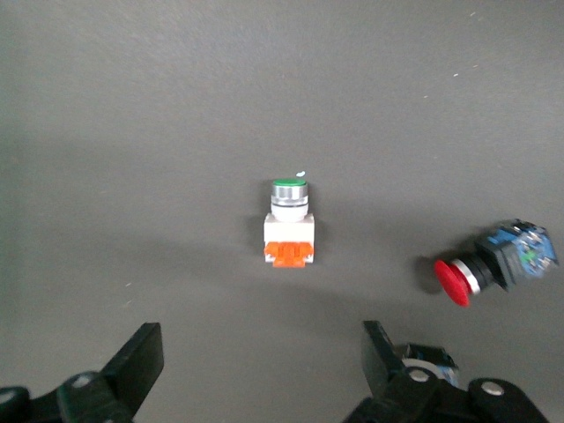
- I'd like the distance from the camera to the point at [188, 69].
- 25.2 cm
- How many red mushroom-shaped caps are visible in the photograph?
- One cap
- How far away does the white-bodied button at pixel [291, 226] sit from the point where this was shot?
- 25.3 cm
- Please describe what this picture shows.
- The picture shows push-button switches lying on a plain grey surface, with the black fingers of a gripper visible along the lower edge.
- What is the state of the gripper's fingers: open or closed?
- The gripper's fingers are open.
- How far off is the red-capped switch at pixel [493, 270] from whoever took this picture?
- 25.6 cm
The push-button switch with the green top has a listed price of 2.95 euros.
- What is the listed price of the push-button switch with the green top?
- The listed price of the switch is 2.95 euros.
- Depth estimate for the point at [224, 364], please.
- 31.3 cm
